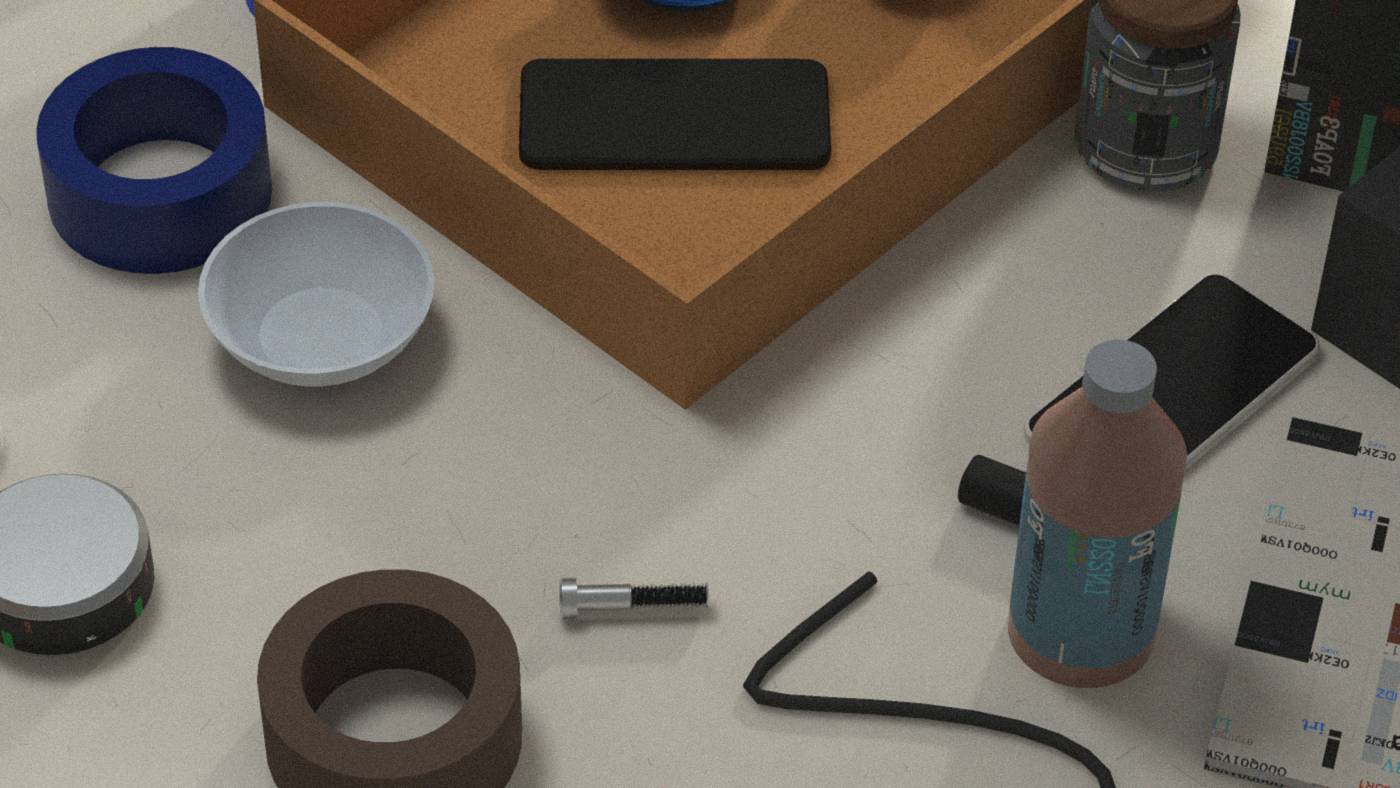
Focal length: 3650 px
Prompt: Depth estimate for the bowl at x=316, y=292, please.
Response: 1.80 metres

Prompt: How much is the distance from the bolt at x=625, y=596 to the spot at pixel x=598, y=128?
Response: 0.31 metres

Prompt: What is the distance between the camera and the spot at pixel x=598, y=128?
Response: 1.86 metres

